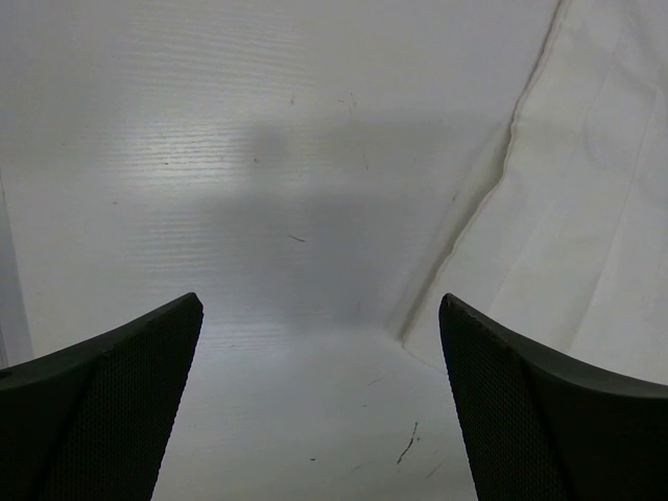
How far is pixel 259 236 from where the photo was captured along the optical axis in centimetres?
27.4

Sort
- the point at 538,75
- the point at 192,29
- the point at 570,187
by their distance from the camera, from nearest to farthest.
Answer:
the point at 192,29 < the point at 538,75 < the point at 570,187

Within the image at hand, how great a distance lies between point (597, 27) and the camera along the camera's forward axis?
28.0cm

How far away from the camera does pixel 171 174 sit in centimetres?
25.5

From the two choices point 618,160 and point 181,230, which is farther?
point 618,160

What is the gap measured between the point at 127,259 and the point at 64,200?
0.050 meters

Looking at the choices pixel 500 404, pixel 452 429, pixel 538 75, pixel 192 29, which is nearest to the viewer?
pixel 500 404

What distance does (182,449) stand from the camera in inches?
11.80

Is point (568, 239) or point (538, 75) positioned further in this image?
point (568, 239)

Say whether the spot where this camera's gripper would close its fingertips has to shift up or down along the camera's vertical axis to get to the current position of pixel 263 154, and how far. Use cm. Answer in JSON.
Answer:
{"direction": "up", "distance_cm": 8.0}

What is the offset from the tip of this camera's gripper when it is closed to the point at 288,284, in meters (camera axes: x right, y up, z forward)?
(-0.025, -0.004, 0.135)

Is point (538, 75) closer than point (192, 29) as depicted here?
No

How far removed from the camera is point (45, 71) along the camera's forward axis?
231mm

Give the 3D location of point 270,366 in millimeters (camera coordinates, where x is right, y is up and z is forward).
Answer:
(-46, -81, 297)

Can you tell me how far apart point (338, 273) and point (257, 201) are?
0.246 feet

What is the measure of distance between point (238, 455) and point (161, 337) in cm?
23.5

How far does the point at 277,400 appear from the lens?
0.304 metres

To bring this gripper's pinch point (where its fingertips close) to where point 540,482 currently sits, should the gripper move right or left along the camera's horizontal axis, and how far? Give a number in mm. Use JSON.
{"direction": "right", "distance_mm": 45}

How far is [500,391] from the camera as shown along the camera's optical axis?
0.093 meters

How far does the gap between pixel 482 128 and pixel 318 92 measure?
0.116 metres

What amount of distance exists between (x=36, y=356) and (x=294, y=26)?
26.9 cm

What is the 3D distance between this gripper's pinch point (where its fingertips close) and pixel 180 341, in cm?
4.8

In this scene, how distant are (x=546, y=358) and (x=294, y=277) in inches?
8.26

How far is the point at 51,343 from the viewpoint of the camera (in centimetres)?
26.6

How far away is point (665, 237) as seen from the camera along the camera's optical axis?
326mm

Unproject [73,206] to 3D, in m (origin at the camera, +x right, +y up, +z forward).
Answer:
(-0.160, 0.030, 0.249)

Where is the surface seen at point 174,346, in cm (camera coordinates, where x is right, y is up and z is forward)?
(-4.9, -2.8, 12.4)
